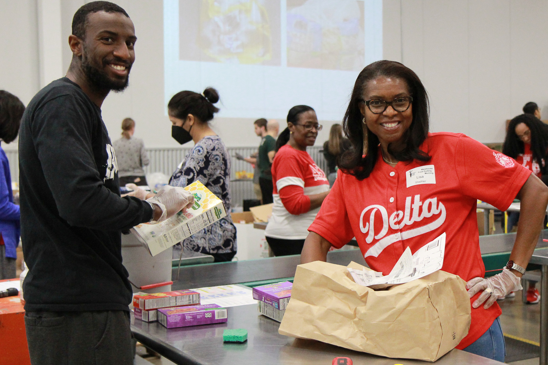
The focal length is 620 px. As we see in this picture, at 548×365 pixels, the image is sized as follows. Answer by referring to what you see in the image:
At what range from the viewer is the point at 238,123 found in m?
8.56

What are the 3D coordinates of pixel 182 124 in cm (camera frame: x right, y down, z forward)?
(-44, -28, 298)

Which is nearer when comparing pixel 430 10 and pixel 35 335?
pixel 35 335

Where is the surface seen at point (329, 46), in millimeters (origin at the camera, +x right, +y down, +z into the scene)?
(815, -1981, 8951)

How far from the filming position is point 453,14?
10116mm

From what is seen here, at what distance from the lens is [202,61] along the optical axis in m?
8.18

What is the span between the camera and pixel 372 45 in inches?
369

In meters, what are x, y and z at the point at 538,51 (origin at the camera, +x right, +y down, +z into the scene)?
(4.83, -2.38, 10.97)

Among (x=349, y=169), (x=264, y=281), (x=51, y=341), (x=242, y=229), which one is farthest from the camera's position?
(x=242, y=229)

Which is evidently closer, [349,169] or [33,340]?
[33,340]

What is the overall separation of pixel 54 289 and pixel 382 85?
35.1 inches

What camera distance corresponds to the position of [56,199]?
1271mm

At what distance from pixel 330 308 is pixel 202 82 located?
282 inches

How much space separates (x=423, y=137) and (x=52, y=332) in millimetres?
975

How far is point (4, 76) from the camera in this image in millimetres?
7297

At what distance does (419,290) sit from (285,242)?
86.5 inches

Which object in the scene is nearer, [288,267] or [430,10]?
[288,267]

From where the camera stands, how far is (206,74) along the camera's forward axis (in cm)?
821

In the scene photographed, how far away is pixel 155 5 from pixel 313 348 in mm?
7241

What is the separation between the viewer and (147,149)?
8012mm

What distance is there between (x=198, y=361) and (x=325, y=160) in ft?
26.4

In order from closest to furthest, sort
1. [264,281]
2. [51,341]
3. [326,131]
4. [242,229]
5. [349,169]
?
[51,341] → [349,169] → [264,281] → [242,229] → [326,131]

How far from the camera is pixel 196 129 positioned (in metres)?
2.97
